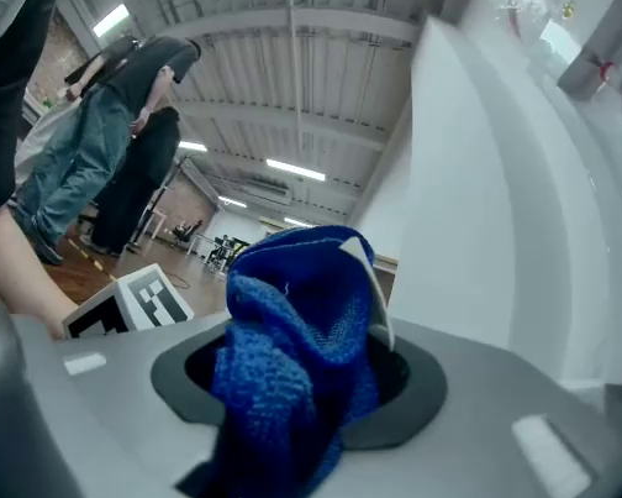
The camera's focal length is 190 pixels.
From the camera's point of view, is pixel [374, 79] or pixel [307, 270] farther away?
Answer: pixel [374, 79]
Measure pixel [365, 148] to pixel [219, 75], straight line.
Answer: around 2.77 metres
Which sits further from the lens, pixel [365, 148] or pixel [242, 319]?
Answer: pixel [365, 148]
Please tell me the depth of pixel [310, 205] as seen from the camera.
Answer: around 4.86 metres
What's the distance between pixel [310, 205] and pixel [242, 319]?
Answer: around 4.92 metres
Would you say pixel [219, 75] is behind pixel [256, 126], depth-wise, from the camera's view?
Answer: no
